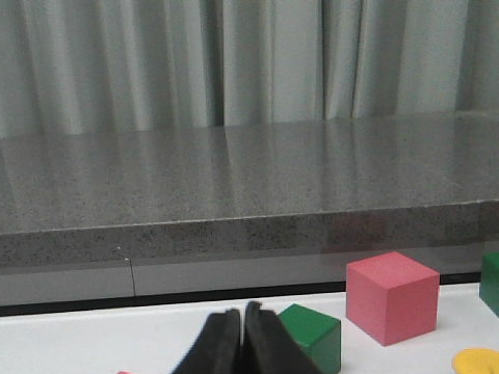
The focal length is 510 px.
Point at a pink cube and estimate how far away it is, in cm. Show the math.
Position in the image: (391, 290)
Edge pixels: (346, 298), (437, 298)
Size in pixels = 437 - 346 = 91 px
Physical size: about 8.2 cm
Depth = focal length * physical size / size in pixels = 510 * 8.2 / 91 = 46.0 cm
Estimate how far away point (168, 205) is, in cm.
58.5
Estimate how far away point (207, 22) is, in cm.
108.4
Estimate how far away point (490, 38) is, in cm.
116.1
